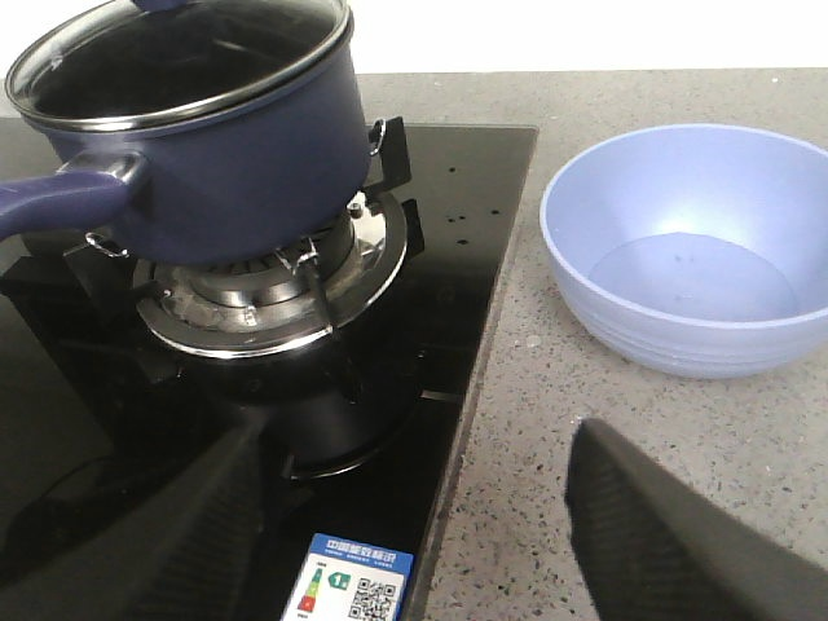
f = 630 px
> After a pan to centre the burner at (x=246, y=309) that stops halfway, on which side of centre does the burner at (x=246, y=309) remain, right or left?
left
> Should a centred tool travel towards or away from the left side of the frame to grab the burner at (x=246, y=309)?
towards
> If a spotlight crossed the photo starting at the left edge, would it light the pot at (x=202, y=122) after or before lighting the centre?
before
